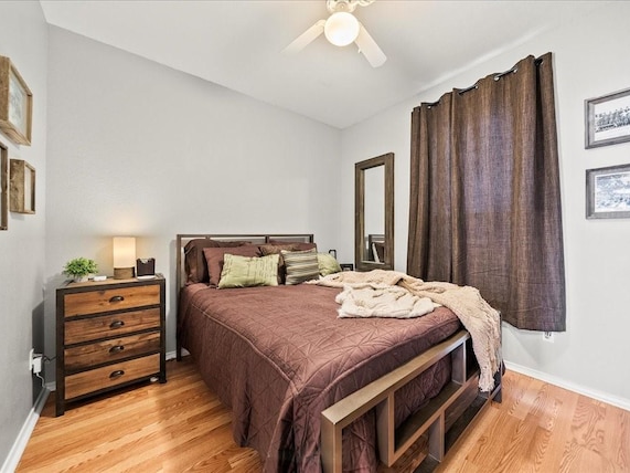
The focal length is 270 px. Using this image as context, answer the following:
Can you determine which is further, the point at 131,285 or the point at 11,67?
the point at 131,285

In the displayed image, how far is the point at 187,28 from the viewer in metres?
2.13

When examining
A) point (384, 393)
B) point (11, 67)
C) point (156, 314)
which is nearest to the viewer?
point (384, 393)

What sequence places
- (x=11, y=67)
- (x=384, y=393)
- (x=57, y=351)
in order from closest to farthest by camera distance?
1. (x=384, y=393)
2. (x=11, y=67)
3. (x=57, y=351)

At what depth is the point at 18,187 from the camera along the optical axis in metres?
1.49

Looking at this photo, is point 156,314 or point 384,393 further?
point 156,314

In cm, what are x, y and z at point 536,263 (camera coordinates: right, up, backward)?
(171, -21, -205)

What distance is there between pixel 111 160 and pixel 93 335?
4.58 feet

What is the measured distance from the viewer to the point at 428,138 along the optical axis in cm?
285

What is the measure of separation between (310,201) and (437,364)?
2.65 meters

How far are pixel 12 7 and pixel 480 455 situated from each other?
3.35 metres

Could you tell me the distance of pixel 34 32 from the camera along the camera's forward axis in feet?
5.95

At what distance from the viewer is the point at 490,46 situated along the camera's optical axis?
2244 mm

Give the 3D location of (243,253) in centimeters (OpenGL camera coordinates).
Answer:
(-69, -16, -267)

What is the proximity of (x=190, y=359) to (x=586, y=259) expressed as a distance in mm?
3340

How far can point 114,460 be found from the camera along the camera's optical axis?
144cm

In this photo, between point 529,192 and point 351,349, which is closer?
point 351,349

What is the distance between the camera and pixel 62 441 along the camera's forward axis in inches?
62.0

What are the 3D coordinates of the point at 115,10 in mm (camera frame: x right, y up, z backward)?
(-1393, 1581, -1969)

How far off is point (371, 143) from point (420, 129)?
2.81ft

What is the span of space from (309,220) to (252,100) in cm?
160

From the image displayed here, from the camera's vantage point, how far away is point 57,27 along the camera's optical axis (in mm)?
2150

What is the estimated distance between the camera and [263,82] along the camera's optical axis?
2.86 meters
